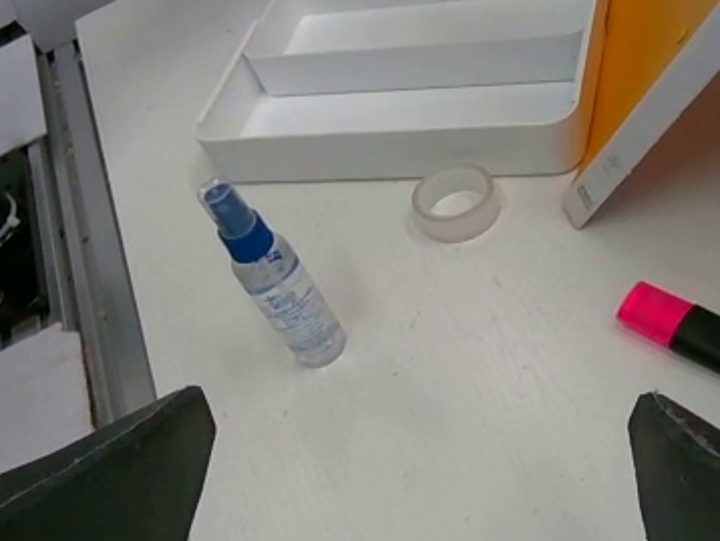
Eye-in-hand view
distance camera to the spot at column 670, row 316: 15 inches.
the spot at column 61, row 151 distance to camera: 28 inches.
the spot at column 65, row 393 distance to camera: 20 inches.
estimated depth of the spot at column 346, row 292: 19 inches.
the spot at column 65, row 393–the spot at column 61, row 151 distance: 11 inches.
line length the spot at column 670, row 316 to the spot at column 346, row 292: 8 inches.
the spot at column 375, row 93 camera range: 23 inches.
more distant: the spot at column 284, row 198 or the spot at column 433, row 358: The spot at column 284, row 198.
